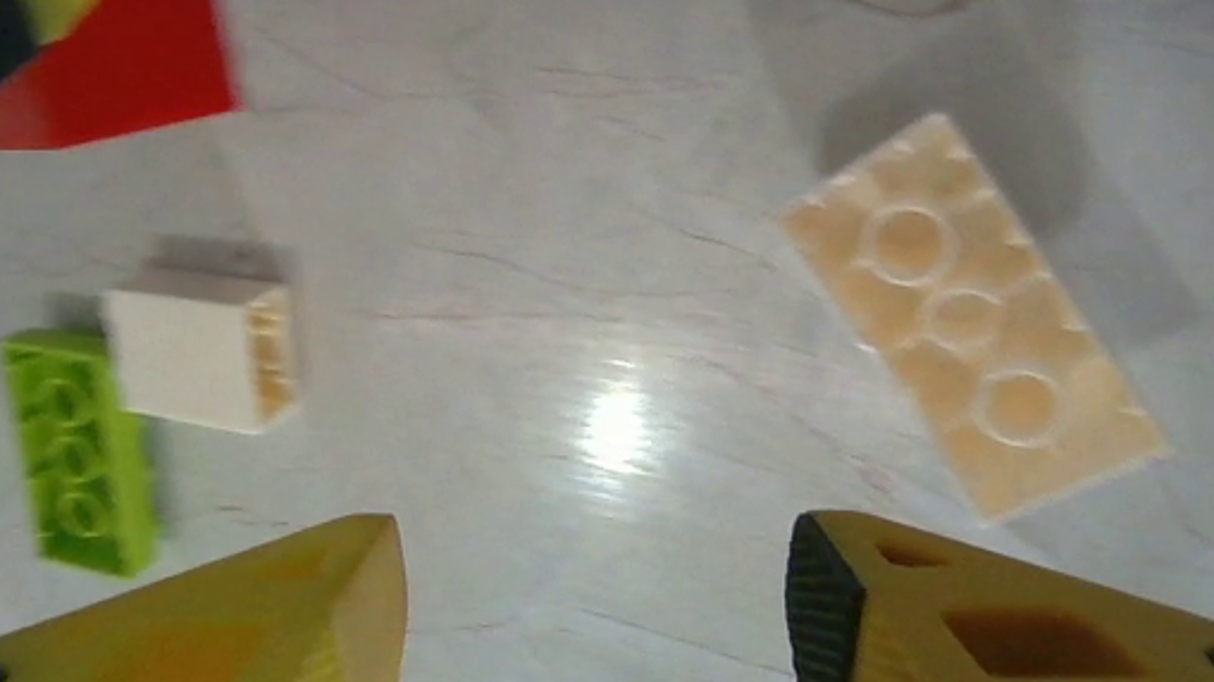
### Would a depth camera at this viewpoint give the cream rectangular plastic brick at column 914, row 242 a lesser depth reading than the lime green lego at column 82, row 444?
yes

### Which side of the lime green lego at column 82, row 444 is the cream rectangular plastic brick at column 914, row 242 on, left or right?
right

### Does `assert z(the lime green lego at column 82, row 444) <= z(the cream rectangular plastic brick at column 914, row 242)` pass, with z the distance along the camera's optical axis?
no

### If the cream rectangular plastic brick at column 914, row 242 were nudged away from the picture's centre line, which way would it travel, right or left?
right

### Turn this picture through a full turn: is the lime green lego at column 82, row 444 then on the left or right of it?
left

